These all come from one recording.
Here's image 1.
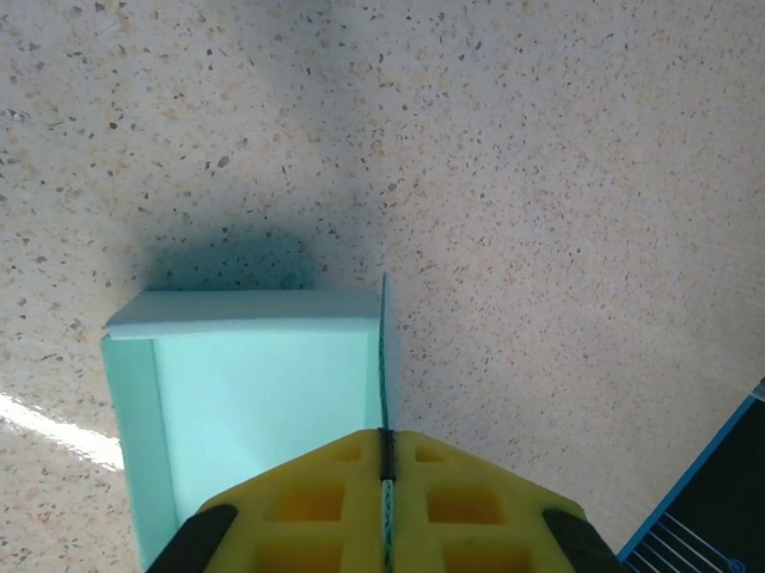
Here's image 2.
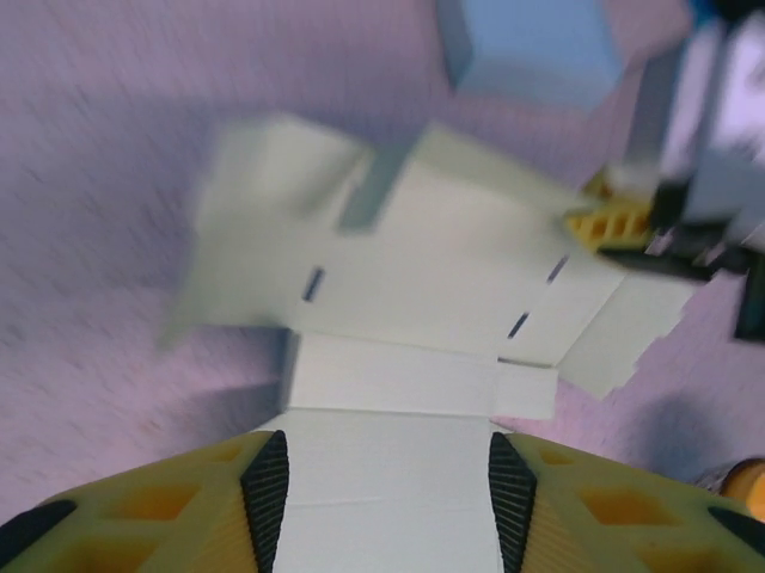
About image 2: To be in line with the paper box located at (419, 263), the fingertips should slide 15 mm right.
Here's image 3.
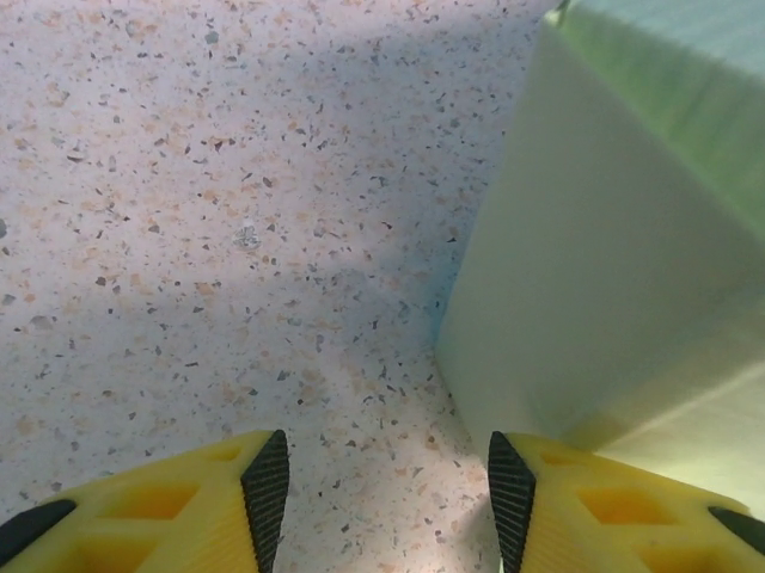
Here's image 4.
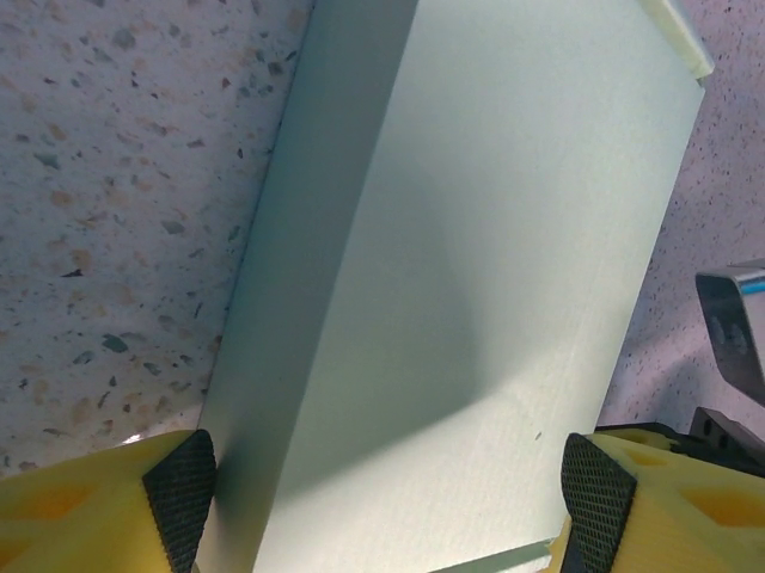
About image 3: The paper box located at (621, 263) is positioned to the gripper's right.
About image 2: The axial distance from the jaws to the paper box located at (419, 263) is 158 mm.
